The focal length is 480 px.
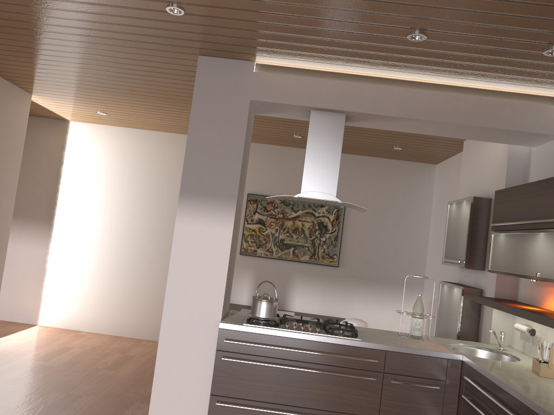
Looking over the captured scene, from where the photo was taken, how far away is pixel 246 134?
11.1ft

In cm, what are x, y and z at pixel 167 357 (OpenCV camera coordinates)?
(-74, 101, 322)

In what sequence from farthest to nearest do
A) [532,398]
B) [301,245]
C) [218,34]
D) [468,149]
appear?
[301,245], [468,149], [218,34], [532,398]

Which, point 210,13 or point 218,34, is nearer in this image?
point 210,13

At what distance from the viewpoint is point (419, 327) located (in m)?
3.45

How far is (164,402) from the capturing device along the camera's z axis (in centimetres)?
320

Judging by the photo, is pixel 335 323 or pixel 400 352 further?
pixel 335 323

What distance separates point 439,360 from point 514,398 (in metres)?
0.73

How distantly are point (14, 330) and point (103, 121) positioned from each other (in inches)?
109

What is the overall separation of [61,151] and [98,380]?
3.26m

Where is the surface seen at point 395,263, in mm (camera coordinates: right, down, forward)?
(1516, 715, 6127)

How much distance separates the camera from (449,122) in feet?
10.7

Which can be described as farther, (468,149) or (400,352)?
(468,149)

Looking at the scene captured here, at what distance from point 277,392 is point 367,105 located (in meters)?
2.01

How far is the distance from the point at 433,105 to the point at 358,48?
0.74 m

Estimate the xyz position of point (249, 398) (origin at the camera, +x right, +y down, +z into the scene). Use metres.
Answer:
(-0.18, 1.24, 3.11)

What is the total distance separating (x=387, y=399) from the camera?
10.1ft

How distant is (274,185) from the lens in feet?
20.5

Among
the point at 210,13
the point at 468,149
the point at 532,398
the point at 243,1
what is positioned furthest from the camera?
the point at 468,149

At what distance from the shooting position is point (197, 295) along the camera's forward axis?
3244 millimetres

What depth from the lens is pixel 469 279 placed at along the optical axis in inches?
166

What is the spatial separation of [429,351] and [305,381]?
0.82 meters

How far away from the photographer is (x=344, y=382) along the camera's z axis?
10.2 feet
